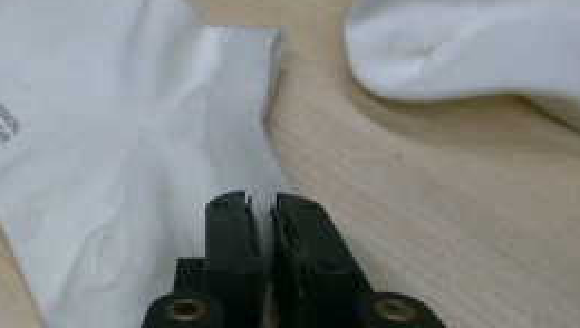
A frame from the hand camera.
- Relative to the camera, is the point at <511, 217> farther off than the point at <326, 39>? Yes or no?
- No.
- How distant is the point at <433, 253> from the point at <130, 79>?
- ~3.4 in.
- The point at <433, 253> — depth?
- ~4.6 in.
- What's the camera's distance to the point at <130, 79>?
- ~5.0 in.
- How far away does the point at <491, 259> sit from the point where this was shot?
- ~4.5 in.
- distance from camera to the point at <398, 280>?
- ~4.4 in.
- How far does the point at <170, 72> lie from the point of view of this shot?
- ~5.0 in.
